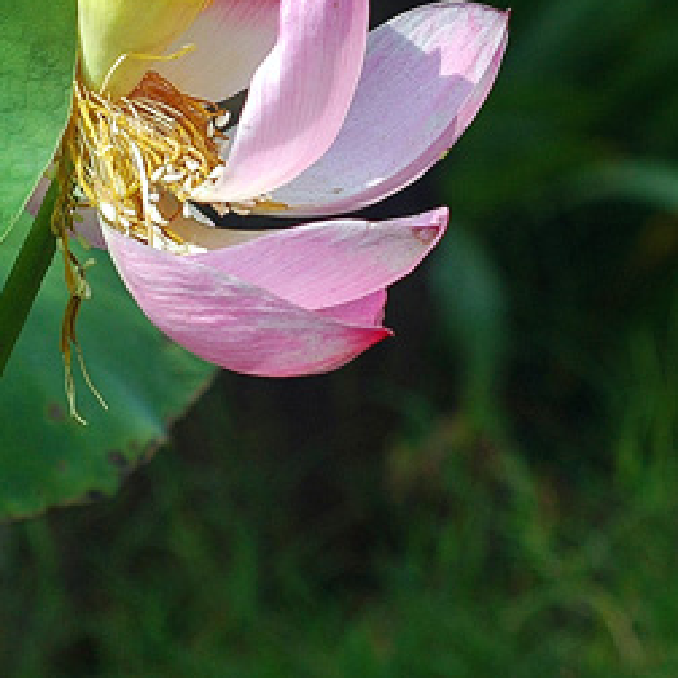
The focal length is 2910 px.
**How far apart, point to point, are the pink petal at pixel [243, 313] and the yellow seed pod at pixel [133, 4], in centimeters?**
Straight line: 8.1 cm.

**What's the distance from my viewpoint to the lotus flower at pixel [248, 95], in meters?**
Approximately 0.708 m.

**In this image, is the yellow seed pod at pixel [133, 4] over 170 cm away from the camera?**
No.

